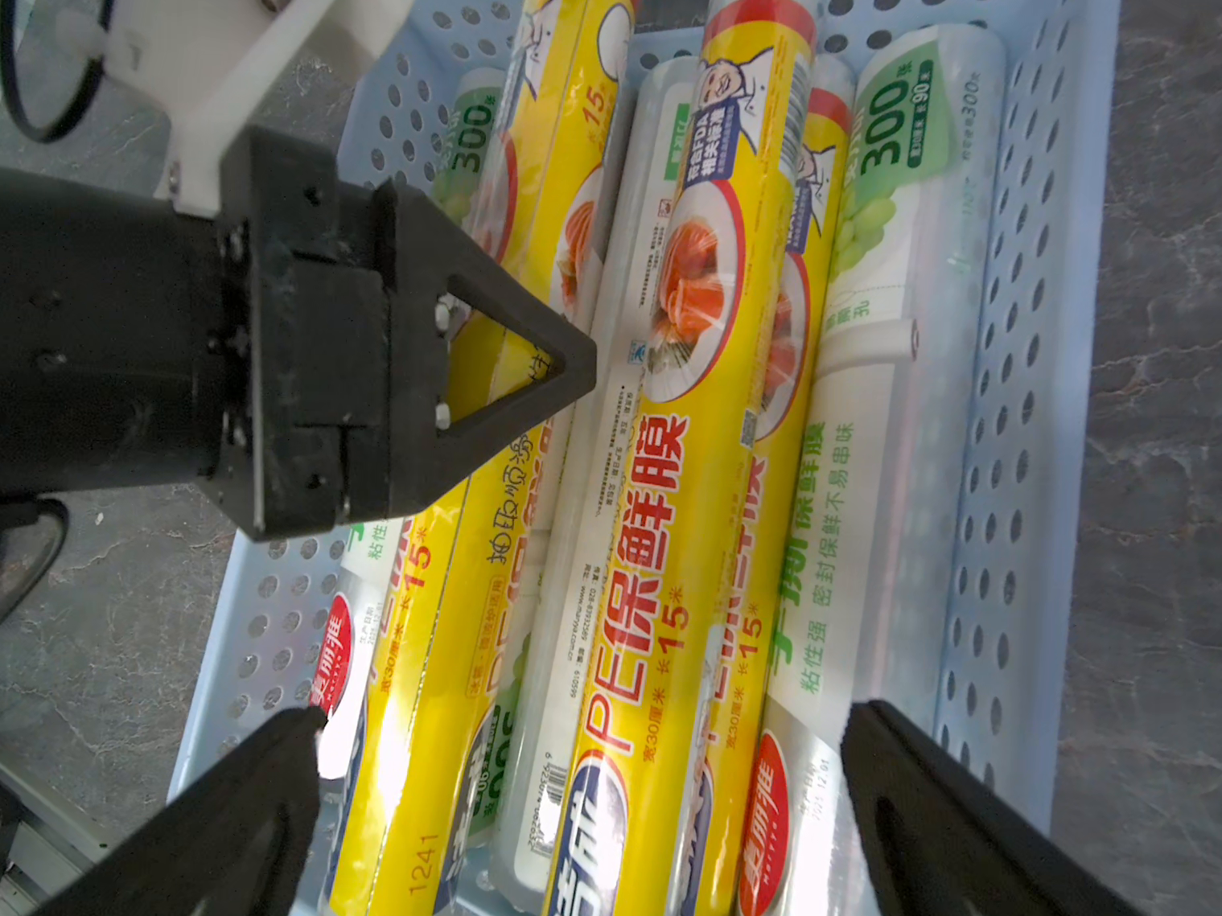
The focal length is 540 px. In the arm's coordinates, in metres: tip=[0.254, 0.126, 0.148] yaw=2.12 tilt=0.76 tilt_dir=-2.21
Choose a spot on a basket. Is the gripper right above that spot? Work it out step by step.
Basket: at (1052, 16)
Spot straight below the gripper: (656, 685)
Error right in the image ≈ 0.125 m
Error up in the image ≈ 0.185 m
Image right, in the arm's axes = (cos(yaw), sin(yaw)) = (cos(2.12), sin(2.12)) = (-0.522, 0.853)
Image up, in the arm's axes = (-sin(yaw), cos(yaw)) = (-0.853, -0.522)
Move = error right · image right + error up · image up = 0.125 · (-0.522, 0.853) + 0.185 · (-0.853, -0.522) = (-0.223, 0.010) m
Target = tip + move = (0.254, 0.126) + (-0.223, 0.010) = (0.031, 0.136) m
Distance to move = √((-0.223)² + 0.010²) = 0.223 m
Lined up (within 0.02 m)? 0.223 ≥ 0.02, so no
